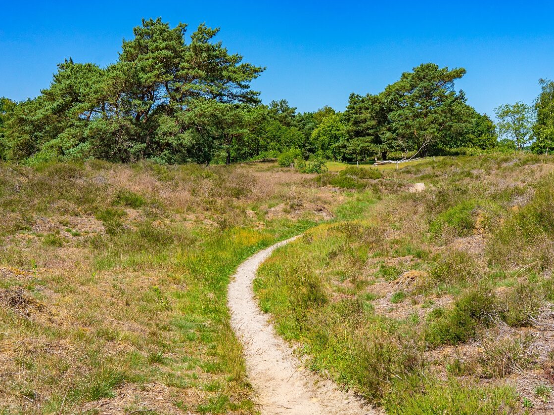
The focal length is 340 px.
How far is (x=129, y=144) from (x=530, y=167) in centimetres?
3259

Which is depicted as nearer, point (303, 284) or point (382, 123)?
point (303, 284)

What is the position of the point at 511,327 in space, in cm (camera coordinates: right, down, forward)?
(374, 192, 520)

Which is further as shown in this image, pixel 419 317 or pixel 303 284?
pixel 303 284

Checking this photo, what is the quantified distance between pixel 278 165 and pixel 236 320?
42.3 metres

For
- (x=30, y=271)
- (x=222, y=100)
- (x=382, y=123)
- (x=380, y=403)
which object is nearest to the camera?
(x=380, y=403)

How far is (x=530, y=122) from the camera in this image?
50.2m

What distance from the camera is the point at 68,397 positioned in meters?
4.27

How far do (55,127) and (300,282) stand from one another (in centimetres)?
3794

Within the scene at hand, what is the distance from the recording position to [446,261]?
8651mm

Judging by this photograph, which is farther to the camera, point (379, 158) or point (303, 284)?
point (379, 158)

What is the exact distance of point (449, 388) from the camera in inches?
159

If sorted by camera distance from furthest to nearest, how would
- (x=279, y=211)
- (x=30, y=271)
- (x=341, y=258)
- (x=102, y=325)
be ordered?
(x=279, y=211) → (x=341, y=258) → (x=30, y=271) → (x=102, y=325)

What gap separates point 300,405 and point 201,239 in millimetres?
11183

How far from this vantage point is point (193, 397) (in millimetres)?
5212

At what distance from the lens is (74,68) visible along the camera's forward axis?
40.1 metres

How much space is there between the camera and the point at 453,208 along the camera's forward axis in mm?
12675

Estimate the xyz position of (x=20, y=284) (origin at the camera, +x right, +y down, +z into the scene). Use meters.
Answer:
(-5.66, 1.71, 7.62)

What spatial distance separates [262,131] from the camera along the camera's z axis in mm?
72976

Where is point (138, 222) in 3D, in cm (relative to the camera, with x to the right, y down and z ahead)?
(-668, 73, 1651)

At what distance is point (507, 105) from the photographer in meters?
50.4

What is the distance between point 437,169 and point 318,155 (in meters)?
34.2

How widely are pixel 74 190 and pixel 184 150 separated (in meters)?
18.4
